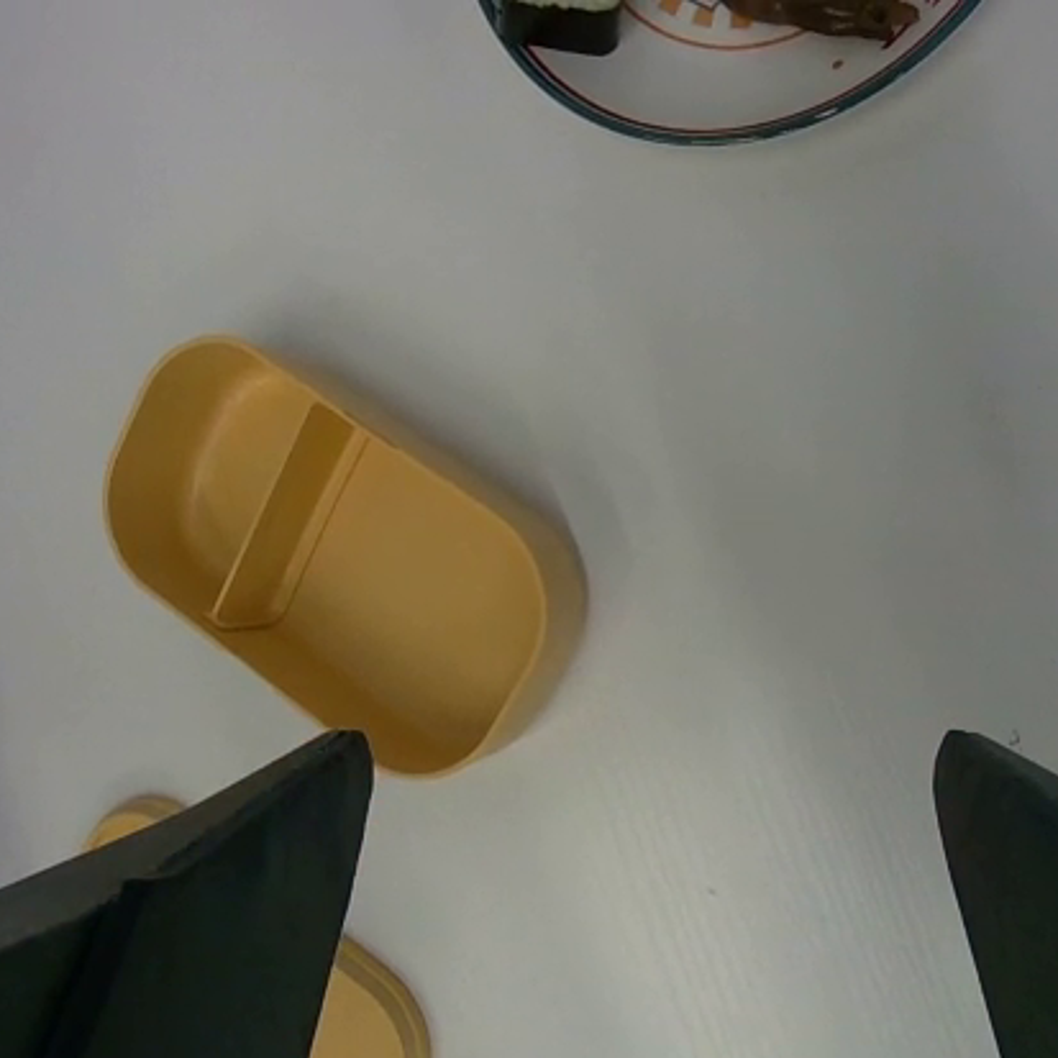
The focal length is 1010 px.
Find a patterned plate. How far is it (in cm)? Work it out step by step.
Pixel: (698, 75)
Edges: (526, 73), (905, 73)
Apparent span = 905 - 526 = 379 px
Physical span ≈ 12.7 cm
Distance = focal length · physical span / apparent span = 1010 · 12.7 / 379 = 33.8 cm
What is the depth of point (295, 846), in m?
0.12
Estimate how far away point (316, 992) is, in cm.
12.9
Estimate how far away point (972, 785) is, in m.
0.14
